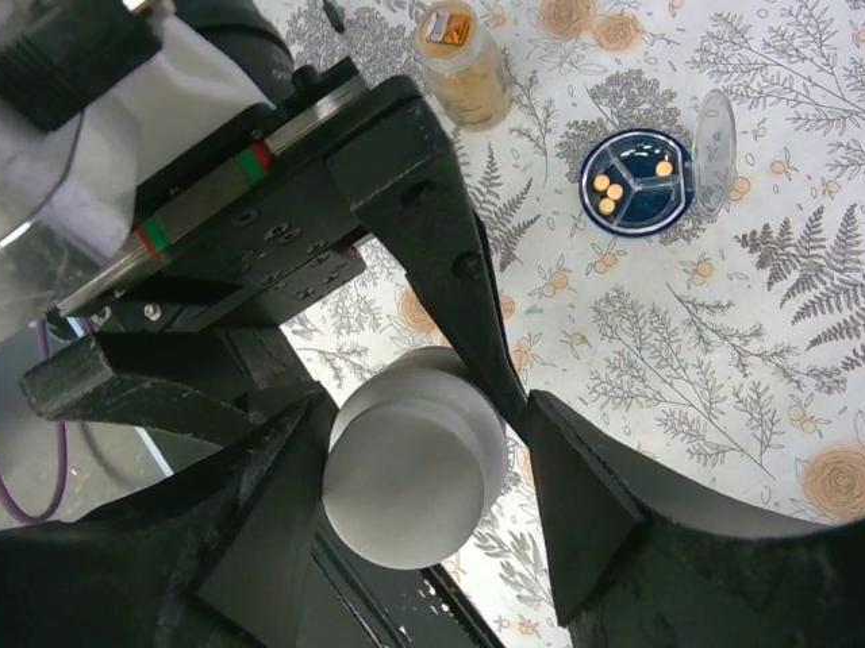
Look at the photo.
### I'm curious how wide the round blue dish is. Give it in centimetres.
The real-world width of the round blue dish is close to 7.3 cm.

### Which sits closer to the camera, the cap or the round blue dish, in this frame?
From the camera's viewpoint, the closer of the cap and the round blue dish is the cap.

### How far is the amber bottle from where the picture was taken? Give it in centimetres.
From the viewpoint of this photo, the amber bottle is 35.3 cm away.

